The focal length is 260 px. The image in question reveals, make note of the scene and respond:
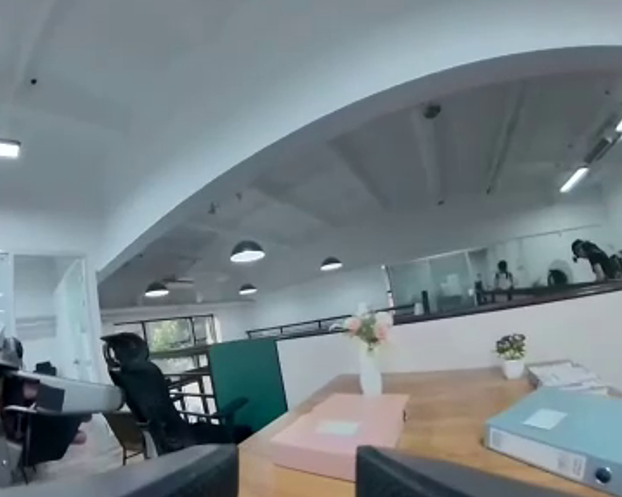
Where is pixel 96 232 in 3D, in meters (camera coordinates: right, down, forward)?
(-2.861, -0.360, 2.971)

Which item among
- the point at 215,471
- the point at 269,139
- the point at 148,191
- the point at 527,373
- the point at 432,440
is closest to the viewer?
the point at 215,471

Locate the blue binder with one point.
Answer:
(584,438)

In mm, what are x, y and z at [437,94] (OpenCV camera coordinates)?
(688, -881, 1353)

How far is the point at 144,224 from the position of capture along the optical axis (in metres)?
2.35

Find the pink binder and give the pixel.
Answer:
(340, 435)

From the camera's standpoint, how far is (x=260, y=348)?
1.40 m

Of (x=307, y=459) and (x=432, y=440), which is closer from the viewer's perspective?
(x=307, y=459)

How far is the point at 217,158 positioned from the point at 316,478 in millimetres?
2007

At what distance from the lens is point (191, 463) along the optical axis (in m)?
0.06

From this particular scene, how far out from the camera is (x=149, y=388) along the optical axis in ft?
3.09

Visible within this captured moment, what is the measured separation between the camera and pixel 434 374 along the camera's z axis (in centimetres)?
90.6

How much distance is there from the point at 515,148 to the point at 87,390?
5.71 meters

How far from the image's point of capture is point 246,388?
141.2 cm

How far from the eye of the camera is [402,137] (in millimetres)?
3975

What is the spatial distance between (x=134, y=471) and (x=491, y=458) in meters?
0.57

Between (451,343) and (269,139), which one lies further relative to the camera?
(269,139)

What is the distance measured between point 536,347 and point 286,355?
1.17 meters

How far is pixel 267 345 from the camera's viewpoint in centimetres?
138.2
